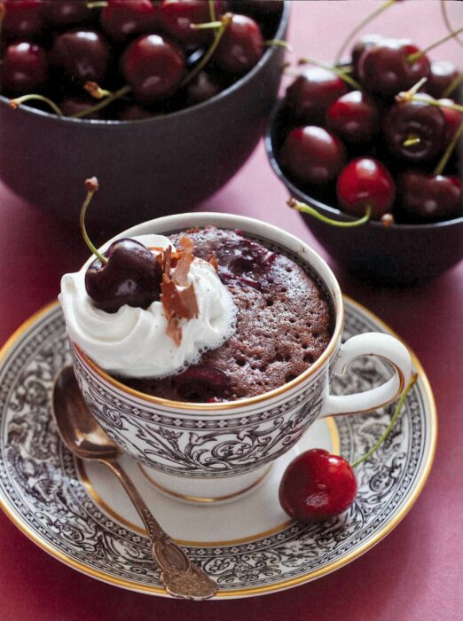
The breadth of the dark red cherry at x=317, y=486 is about 0.026 m.
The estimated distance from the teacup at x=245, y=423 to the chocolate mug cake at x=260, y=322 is 0.039 m.
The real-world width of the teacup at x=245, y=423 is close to 0.090 m.
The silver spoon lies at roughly 0.437 m from the camera.
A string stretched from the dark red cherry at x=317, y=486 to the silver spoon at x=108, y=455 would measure 0.076 m.
